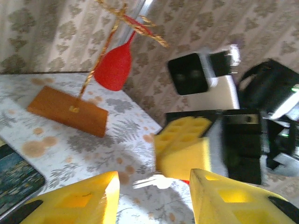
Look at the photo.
[request] How deep is the key seen at x=156, y=182 relative to the fingertips, in the gripper's pointing direction, in millimeters?
[reply] 30 millimetres
[request] Please check if the fingers are aligned to the key seen at x=156, y=182 within 50 millimetres.
[reply] yep
